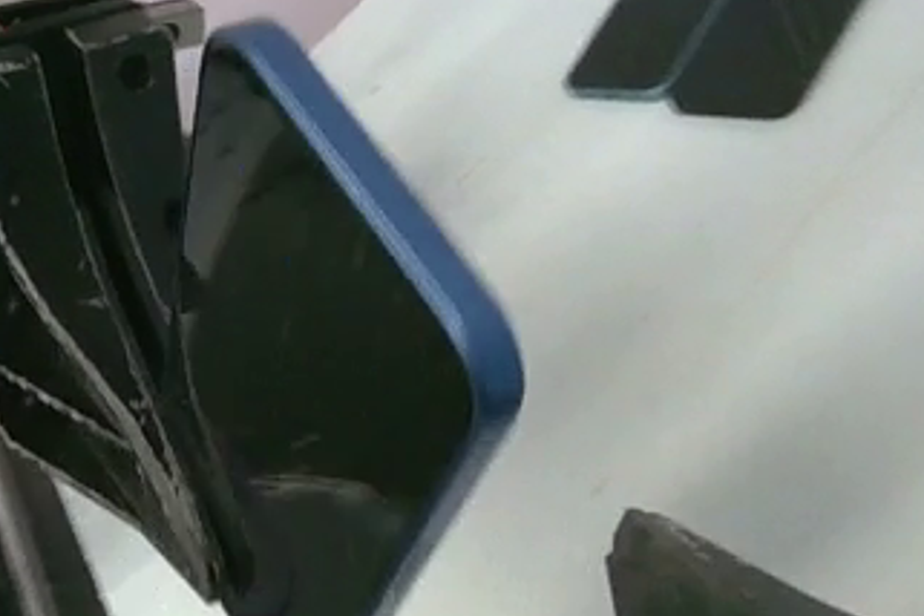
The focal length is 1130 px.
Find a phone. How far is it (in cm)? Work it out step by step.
Location: (352, 364)
Endpoints: (289, 36), (396, 598)
Size in pixels = √((396 − 289)² + (598 − 36)²) = 572 px
True size ≈ 8.5 cm
Distance from the camera = focal length × true size / size in pixels = 1130 × 8.5 / 572 = 16.8 cm
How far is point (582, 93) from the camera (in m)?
0.629
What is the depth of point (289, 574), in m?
0.216
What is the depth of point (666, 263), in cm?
52.7
